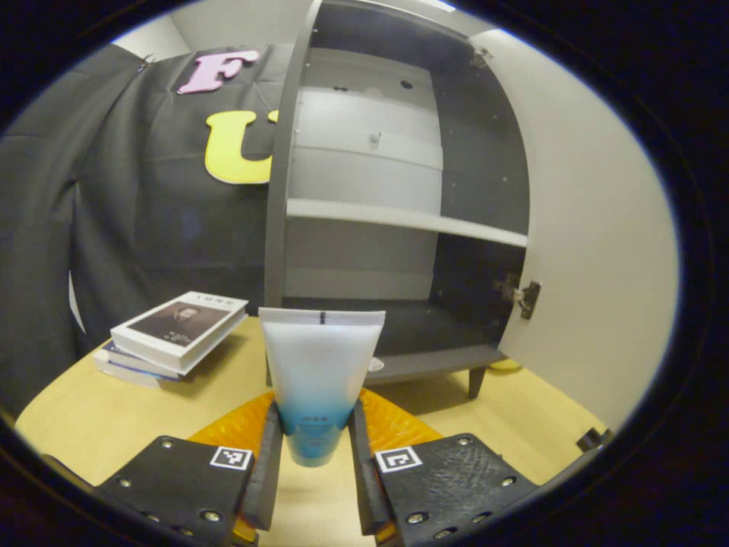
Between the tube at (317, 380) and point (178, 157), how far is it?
458 mm
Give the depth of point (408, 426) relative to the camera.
81 mm
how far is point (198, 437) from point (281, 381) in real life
47 mm
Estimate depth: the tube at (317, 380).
82 mm
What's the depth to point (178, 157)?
285 mm
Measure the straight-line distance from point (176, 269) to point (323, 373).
398 mm
